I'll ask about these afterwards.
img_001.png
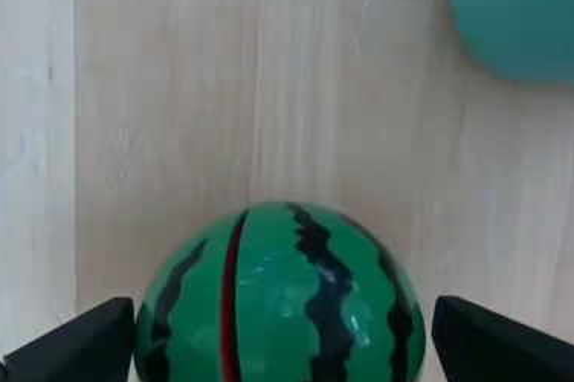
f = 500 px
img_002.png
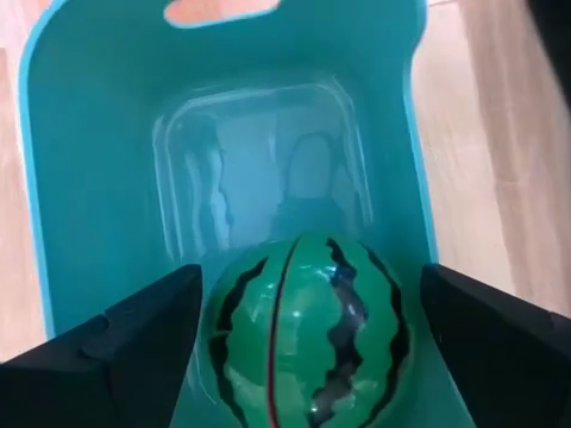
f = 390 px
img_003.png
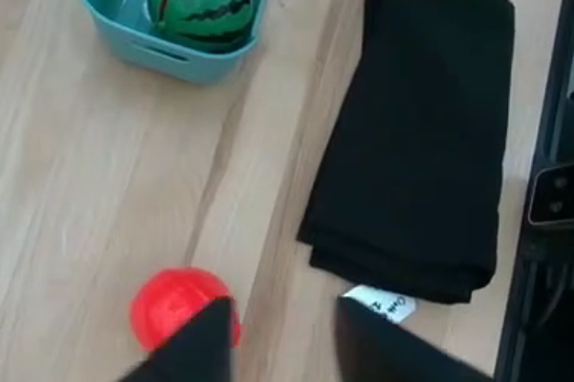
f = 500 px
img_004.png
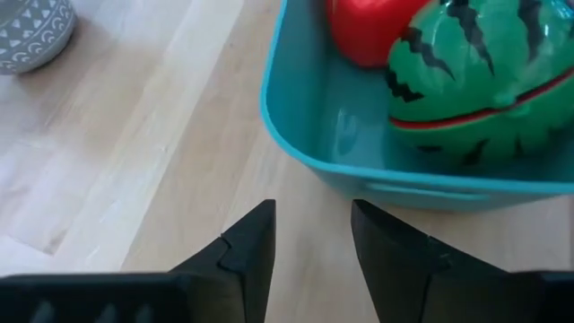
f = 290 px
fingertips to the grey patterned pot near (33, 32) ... 24.5 centimeters.
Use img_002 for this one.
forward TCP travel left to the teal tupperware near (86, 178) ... 1.6 centimeters.
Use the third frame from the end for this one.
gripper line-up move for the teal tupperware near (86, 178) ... Left: 6.9 centimeters, up: 2.7 centimeters.
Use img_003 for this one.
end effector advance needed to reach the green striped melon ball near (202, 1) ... 20.5 centimeters.
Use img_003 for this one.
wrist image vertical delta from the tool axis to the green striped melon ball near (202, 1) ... Up: 8.5 centimeters.
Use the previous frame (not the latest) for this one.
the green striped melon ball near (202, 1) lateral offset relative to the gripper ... Left: 3.4 centimeters.
